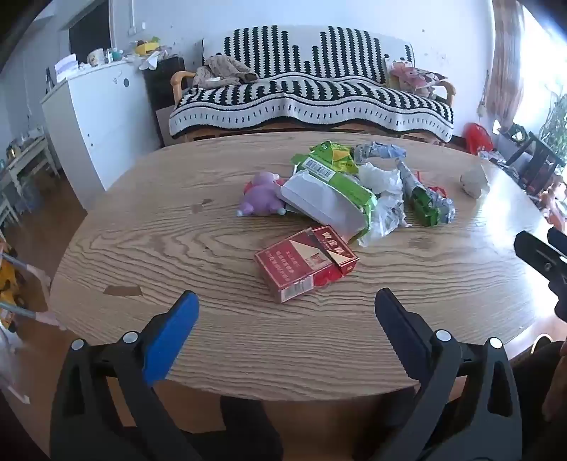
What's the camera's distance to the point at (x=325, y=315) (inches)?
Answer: Approximately 7.6 inches.
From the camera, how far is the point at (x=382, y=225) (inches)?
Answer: Approximately 9.6 inches.
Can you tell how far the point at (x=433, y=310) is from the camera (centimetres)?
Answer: Approximately 18.2 centimetres.
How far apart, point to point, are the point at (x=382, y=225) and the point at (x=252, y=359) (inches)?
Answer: Approximately 8.1 inches.
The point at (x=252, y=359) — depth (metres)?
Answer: Approximately 0.165 metres.
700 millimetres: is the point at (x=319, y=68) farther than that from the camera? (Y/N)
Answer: Y.
